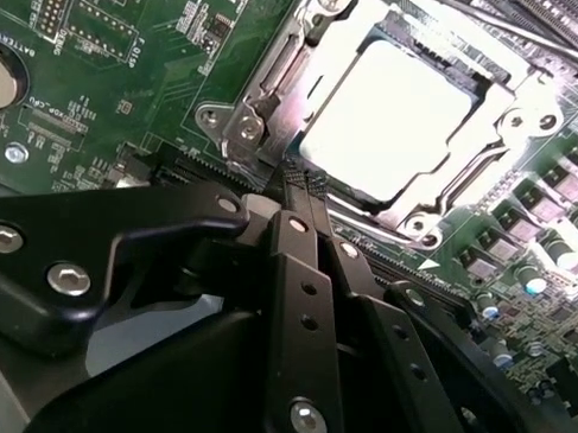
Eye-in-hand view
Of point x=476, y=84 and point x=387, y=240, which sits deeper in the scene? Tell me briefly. Given point x=476, y=84 and point x=387, y=240, the farther one from the lens is point x=387, y=240.
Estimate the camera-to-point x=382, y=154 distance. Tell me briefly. The depth of point x=382, y=154 is 154 millimeters.
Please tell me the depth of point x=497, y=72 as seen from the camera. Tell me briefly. Point x=497, y=72 sits 147 millimeters from the camera.
